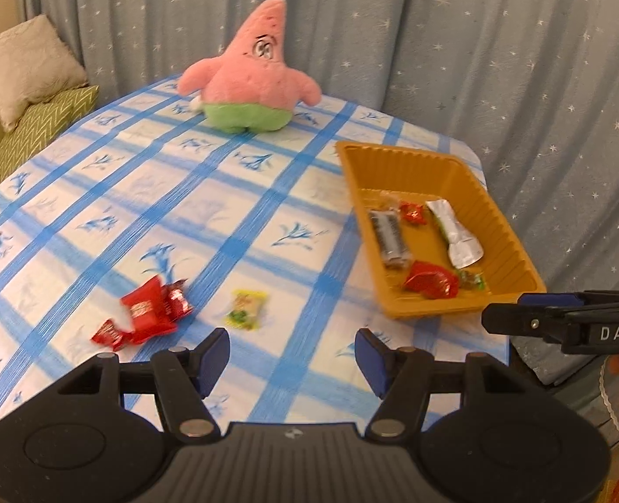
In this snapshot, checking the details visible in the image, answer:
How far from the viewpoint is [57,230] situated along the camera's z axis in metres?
0.336

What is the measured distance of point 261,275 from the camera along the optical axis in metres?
0.349

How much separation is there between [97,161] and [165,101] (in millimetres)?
252

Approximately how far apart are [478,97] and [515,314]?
2.265 ft

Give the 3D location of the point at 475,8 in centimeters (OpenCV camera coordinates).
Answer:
(39.3, -56.0, 52.5)

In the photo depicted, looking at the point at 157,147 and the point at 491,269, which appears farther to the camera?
the point at 157,147

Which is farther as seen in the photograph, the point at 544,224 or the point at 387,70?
the point at 544,224

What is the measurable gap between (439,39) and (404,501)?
33.83 inches

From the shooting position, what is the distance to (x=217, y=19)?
70.4 centimetres

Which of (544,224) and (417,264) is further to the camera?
(544,224)

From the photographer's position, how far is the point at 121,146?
1.578 ft

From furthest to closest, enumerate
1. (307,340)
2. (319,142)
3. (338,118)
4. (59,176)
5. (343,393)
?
(338,118)
(319,142)
(59,176)
(307,340)
(343,393)

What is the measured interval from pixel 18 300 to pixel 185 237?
225 mm

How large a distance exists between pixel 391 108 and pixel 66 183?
76.5 centimetres

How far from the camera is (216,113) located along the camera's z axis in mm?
495

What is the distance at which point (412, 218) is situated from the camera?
16.77 inches

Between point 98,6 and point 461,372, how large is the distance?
1386mm

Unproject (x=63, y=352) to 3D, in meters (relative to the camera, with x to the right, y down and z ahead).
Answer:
(-0.237, 0.098, 0.239)

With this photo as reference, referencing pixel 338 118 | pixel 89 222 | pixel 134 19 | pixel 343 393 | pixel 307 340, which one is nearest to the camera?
pixel 343 393

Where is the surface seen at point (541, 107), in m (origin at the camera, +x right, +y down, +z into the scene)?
(0.604, -0.369, 0.622)

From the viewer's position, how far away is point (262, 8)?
43.1 centimetres

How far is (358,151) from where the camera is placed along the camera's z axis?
440mm

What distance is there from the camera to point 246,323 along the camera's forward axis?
0.303 metres
